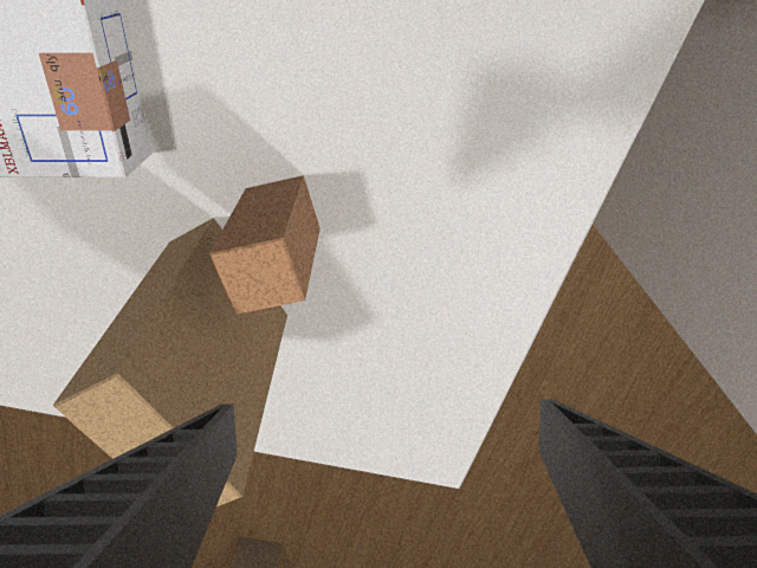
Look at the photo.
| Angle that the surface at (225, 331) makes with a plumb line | 0 deg |
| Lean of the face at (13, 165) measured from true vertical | 90 deg |
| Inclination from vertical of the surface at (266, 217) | 0 deg |
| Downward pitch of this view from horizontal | 59 deg |
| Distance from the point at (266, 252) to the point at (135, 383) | 68 millimetres |
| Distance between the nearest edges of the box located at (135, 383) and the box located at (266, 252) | 16 millimetres |
